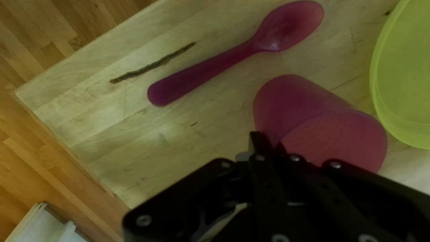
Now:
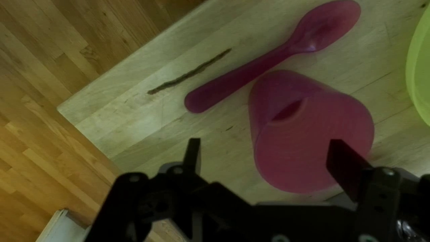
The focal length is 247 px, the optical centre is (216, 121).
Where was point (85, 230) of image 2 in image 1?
[64, 225]
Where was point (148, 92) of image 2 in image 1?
[110, 81]
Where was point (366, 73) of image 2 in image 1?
[331, 76]
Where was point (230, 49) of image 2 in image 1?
[195, 43]
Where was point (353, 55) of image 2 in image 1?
[318, 58]
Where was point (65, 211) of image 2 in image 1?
[44, 204]
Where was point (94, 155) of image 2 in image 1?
hidden
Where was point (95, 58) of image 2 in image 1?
hidden
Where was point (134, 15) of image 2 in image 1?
[126, 9]
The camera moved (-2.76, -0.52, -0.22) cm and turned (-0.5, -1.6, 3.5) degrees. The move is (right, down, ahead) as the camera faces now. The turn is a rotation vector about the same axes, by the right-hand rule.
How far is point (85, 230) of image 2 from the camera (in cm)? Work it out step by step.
In image 1: (64, 225)
Lens distortion: small
Corrected for the turn = (64, 225) rotated by (0.5, 1.6, -3.5) degrees = (80, 230)
Disparity in x = 80 - 85 = -5 px, too small to triangulate
Depth ~ 149.4 cm
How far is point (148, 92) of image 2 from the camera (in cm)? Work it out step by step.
In image 1: (110, 81)
Lens distortion: small
Corrected for the turn = (110, 81) rotated by (0.5, 1.6, -3.5) degrees = (116, 86)
Disparity in x = 116 - 148 = -32 px
Pixels from centre = 116 - 216 = -100 px
Depth = (focal length * move right - pixels from centre * move ahead) / disparity = (247 * (-2.76) - (-100) * (-0.22)) / (-32) = (-681.72 - 22) / (-32) = -703.72 / (-32) = 22.0 cm
